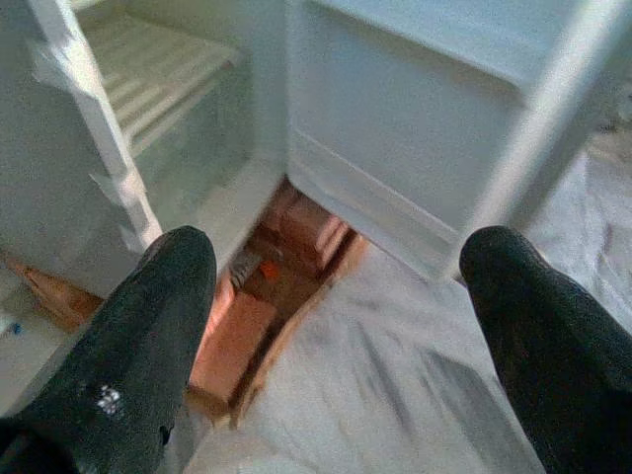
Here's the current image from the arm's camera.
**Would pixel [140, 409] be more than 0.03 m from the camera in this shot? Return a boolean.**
true

